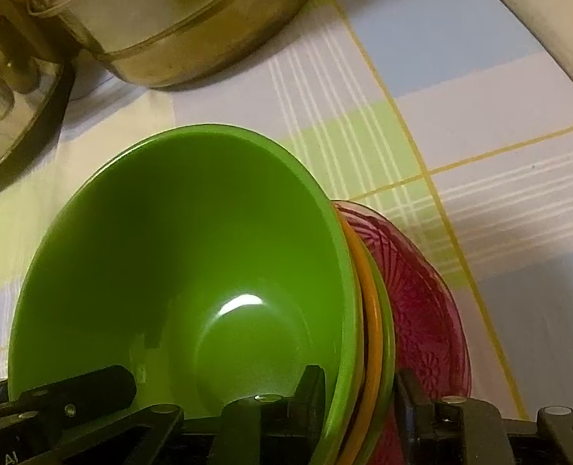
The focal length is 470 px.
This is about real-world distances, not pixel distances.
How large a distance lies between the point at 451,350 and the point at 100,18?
1.232 ft

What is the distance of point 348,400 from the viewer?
0.326 feet

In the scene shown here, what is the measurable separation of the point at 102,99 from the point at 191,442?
50.6 cm

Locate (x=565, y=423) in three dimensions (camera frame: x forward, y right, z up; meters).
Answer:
(0.073, 0.051, -0.036)

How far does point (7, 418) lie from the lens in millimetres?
122

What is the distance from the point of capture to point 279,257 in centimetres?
17.7

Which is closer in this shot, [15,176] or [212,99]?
[212,99]

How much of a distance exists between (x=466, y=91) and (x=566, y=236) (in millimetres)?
126

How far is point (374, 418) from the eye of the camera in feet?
0.367

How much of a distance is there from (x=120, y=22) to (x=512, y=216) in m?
0.341

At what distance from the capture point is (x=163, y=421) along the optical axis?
0.284ft

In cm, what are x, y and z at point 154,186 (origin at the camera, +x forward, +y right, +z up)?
(17.3, -4.9, 1.7)

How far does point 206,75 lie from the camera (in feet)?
1.409

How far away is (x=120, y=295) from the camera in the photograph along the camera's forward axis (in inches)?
7.34

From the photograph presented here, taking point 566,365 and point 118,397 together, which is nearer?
point 118,397

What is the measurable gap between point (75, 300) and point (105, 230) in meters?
0.030

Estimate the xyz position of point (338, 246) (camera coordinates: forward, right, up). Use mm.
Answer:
(114, 12, -3)

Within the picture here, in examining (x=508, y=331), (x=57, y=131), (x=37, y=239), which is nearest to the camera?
(x=508, y=331)

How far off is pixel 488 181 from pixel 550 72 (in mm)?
101

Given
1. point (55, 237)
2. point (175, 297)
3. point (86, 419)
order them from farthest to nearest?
1. point (175, 297)
2. point (55, 237)
3. point (86, 419)

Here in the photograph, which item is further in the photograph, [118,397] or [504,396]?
[504,396]

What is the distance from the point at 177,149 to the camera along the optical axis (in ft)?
0.533

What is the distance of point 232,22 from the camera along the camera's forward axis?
0.377m
